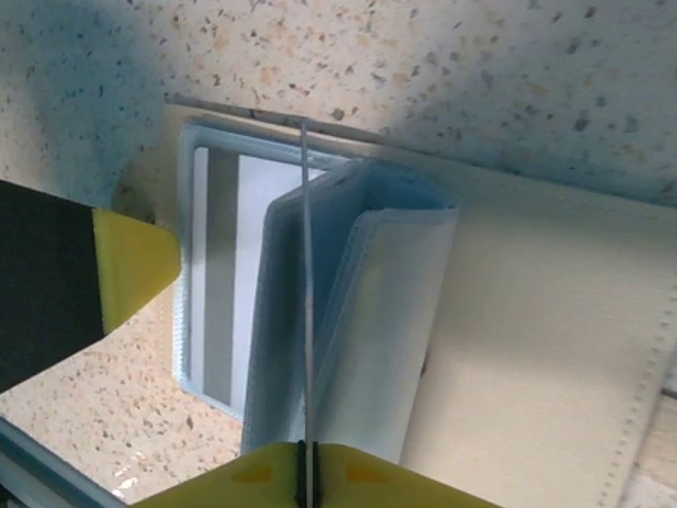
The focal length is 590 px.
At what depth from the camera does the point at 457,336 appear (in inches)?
6.23

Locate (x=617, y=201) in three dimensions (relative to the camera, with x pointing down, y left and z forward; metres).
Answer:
(-0.011, -0.061, 0.133)

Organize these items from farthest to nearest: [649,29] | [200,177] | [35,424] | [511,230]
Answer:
1. [35,424]
2. [200,177]
3. [511,230]
4. [649,29]

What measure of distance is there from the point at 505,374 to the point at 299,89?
0.314 ft

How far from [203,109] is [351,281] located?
0.327 ft

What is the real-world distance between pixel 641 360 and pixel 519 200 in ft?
0.149

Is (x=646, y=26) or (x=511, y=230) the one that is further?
(x=511, y=230)

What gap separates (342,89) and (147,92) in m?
0.080

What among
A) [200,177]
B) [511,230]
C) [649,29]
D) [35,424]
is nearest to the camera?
[649,29]

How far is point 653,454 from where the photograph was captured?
141mm

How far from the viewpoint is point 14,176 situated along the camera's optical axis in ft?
0.854

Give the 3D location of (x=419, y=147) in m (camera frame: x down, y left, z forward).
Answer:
(-0.027, -0.021, 0.154)

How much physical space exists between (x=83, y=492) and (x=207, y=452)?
12.6 cm

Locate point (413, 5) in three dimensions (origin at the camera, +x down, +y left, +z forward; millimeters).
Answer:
(-61, -18, 146)

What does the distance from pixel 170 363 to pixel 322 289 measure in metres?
0.119

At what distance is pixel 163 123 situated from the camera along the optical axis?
20.2 centimetres

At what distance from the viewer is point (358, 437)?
0.138 m

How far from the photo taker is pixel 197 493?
0.072 meters

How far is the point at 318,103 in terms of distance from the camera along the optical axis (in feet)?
0.549

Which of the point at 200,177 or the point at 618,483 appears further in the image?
the point at 200,177

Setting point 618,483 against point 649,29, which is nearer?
point 649,29

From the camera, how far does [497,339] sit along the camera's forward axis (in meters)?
0.153

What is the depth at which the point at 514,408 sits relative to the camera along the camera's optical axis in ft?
0.506
